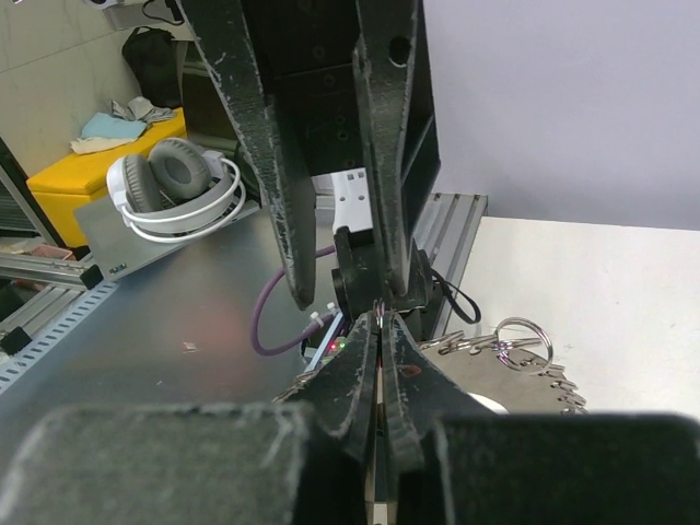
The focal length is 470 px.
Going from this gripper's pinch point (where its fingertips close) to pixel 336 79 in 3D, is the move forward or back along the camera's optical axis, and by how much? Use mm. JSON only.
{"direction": "forward", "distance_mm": 30}

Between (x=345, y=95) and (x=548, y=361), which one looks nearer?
(x=345, y=95)

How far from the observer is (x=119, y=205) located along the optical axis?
711 mm

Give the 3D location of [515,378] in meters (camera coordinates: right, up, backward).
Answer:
(0.151, -0.106, -0.417)

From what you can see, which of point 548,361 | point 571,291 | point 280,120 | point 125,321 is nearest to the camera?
point 280,120

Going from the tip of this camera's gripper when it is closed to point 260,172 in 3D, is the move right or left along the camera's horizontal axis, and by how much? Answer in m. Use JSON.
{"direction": "left", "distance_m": 0.041}

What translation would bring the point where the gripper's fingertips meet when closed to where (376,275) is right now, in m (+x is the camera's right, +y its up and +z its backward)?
(0.013, 0.008, -0.250)

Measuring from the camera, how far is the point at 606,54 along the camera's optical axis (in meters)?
0.52

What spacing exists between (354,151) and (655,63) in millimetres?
485

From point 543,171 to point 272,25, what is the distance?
55.2 centimetres

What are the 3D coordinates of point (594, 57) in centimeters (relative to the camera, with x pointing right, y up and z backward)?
(28.2, 23.7, -52.3)

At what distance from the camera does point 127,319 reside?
61.3 centimetres

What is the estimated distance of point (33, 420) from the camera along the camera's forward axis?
507 millimetres

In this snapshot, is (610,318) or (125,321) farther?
(125,321)

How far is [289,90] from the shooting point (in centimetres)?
17.5

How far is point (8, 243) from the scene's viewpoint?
2545 mm

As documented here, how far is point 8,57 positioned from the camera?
211.5 cm

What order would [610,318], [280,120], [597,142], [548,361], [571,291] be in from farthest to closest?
[597,142], [571,291], [610,318], [548,361], [280,120]

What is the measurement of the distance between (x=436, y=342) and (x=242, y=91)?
0.36 m

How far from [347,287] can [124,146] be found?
7.593 ft

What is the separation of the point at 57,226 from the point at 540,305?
246.8 cm

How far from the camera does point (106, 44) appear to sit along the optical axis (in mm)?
2495

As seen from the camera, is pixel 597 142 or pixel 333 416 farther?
pixel 597 142

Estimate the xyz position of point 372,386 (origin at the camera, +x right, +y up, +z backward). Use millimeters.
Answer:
(4, -24, -90)

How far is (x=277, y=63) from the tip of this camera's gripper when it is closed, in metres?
0.10

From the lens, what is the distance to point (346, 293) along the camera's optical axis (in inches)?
15.91

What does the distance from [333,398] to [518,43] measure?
0.58m
